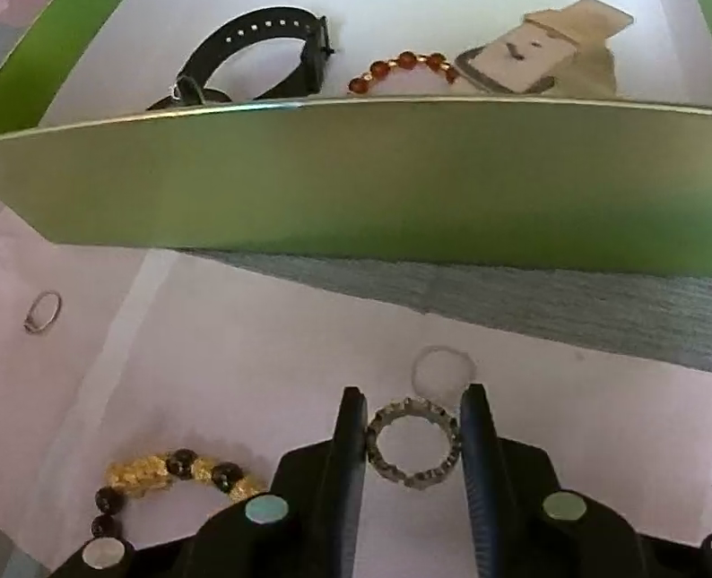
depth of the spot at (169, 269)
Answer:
Around 19.7 cm.
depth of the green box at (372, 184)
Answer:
Around 13.9 cm.
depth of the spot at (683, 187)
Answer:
Around 11.2 cm.
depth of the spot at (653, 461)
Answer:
Around 12.7 cm.
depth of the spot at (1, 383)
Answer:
Around 19.5 cm.
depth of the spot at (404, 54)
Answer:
Around 21.2 cm.
